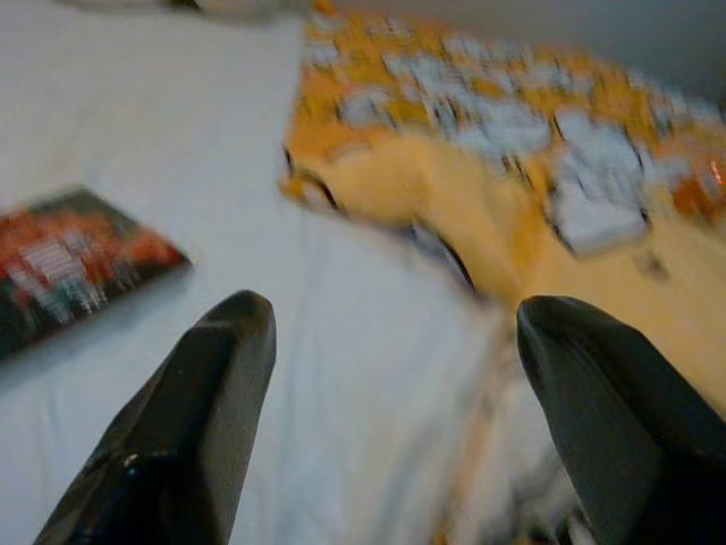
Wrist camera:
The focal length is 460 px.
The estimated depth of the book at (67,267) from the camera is 31.1 cm.
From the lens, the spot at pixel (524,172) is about 46.5 cm away.
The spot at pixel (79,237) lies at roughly 33.6 cm from the camera.
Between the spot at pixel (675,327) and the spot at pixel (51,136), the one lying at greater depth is the spot at pixel (51,136).
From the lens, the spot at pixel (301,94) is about 65.9 cm away.
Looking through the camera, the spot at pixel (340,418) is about 27.1 cm away.
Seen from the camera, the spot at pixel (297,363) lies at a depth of 29.0 cm.
